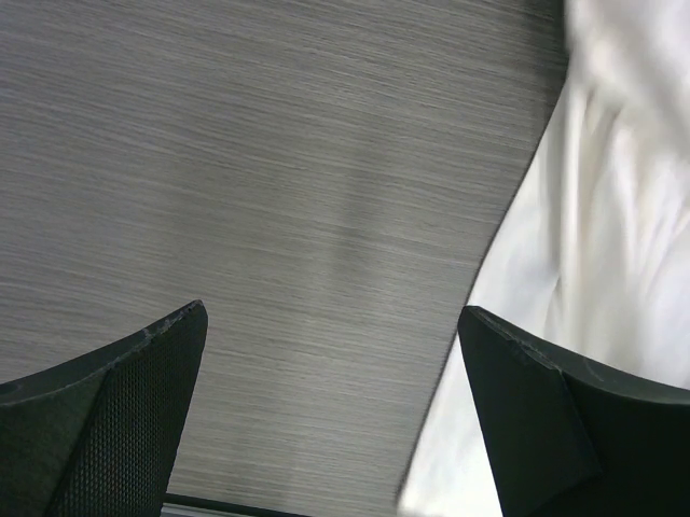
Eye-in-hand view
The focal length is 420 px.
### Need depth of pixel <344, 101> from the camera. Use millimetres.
Roughly 320 mm.

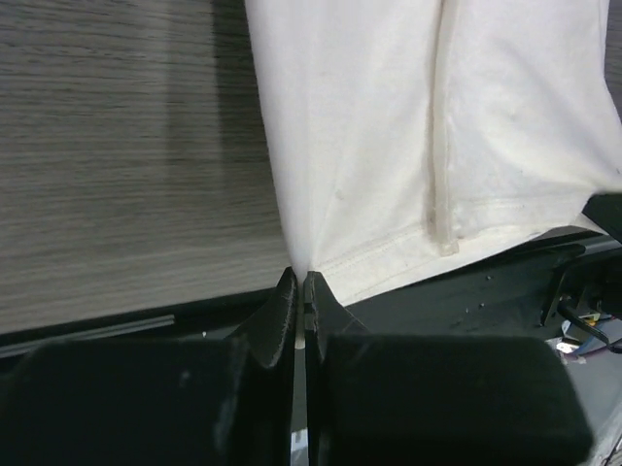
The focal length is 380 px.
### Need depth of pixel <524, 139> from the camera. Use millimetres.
Roughly 234 mm.

